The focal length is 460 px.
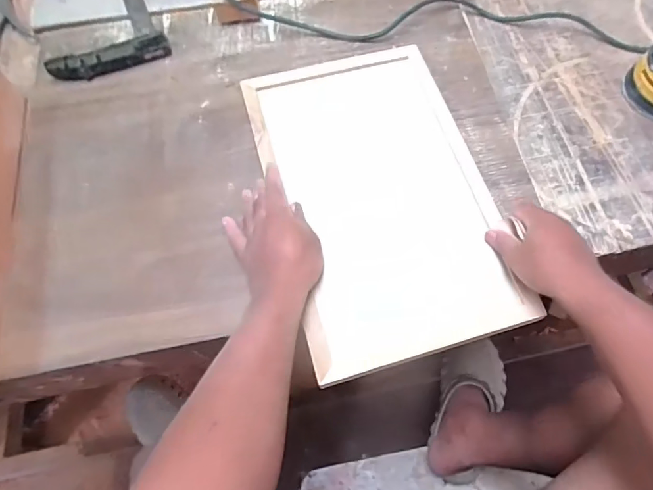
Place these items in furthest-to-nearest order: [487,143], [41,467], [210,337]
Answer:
1. [41,467]
2. [487,143]
3. [210,337]

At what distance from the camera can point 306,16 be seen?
0.69 meters

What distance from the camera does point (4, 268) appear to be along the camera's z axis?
1.859 feet

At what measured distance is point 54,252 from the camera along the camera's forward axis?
1.862 feet

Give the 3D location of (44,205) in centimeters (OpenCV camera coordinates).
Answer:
(-32.9, -4.7, 59.9)

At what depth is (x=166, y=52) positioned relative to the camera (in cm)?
67.8

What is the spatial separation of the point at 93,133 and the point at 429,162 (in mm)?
434

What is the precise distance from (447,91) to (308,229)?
0.953 feet

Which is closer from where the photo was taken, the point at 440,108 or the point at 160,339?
the point at 160,339

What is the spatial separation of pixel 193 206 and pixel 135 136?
0.460 feet

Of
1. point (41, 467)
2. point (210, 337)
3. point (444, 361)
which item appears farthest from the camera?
point (41, 467)

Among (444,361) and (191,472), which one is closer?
(191,472)

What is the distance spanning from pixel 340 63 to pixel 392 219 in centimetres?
24.8

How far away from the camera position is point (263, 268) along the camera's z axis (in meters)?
0.47

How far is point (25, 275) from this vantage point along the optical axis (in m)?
0.55

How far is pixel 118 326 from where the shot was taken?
0.51 metres

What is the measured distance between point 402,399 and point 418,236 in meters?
0.71

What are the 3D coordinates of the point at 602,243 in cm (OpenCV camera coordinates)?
(32.6, -0.3, 50.7)

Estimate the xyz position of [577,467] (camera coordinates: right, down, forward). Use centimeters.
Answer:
(27.2, 24.2, 46.7)

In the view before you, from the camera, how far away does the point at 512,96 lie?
24.14 inches

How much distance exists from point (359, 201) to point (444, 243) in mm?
112

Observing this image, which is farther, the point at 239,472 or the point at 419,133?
the point at 419,133

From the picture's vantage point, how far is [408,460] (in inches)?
32.16
